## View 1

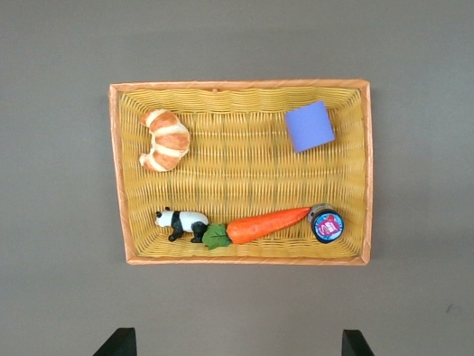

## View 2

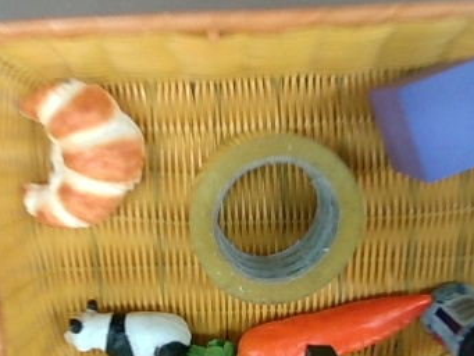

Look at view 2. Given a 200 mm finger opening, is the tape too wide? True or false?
False

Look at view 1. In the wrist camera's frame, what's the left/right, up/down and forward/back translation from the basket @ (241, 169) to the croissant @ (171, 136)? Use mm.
Left 108 mm, then up 44 mm, then back 51 mm

